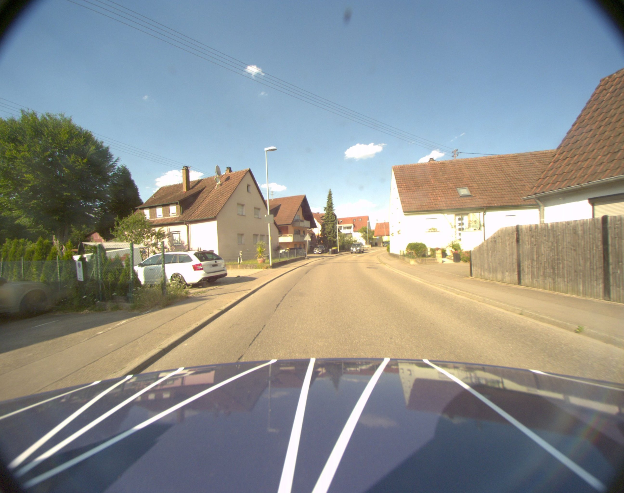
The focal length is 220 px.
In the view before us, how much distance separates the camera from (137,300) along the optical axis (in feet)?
17.8

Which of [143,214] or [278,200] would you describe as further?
[278,200]

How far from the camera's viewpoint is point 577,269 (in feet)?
16.9

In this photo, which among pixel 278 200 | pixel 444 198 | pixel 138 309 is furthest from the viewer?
pixel 278 200

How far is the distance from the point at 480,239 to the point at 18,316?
2434 cm

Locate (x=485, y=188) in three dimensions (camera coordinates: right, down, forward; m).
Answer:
(15.47, -5.38, 19.64)

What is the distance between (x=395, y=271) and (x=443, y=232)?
25.1 ft

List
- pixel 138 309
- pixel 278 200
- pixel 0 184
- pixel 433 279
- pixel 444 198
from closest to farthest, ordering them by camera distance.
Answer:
pixel 138 309 < pixel 433 279 < pixel 444 198 < pixel 0 184 < pixel 278 200

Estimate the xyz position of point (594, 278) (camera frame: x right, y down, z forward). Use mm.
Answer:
(6243, 661, 4857)

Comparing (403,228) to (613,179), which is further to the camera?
(403,228)

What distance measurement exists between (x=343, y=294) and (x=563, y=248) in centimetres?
605

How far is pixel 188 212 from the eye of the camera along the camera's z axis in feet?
66.4

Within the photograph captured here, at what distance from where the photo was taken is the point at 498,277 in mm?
7281

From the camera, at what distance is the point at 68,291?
692 centimetres

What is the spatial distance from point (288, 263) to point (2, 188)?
1328 inches

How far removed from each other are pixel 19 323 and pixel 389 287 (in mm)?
11897

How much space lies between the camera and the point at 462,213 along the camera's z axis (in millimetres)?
18613

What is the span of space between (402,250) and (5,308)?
873 inches

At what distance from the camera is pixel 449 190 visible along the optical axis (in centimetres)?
2042

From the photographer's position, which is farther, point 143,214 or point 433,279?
point 143,214

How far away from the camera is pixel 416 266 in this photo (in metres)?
15.4

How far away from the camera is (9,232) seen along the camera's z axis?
4284 cm

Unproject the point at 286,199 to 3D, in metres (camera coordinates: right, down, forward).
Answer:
(-5.03, -9.43, 41.80)
